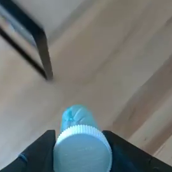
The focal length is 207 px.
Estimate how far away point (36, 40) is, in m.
0.155
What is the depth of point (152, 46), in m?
0.332
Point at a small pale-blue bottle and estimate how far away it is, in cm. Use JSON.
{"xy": [79, 150], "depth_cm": 8.6}
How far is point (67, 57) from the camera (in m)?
0.332
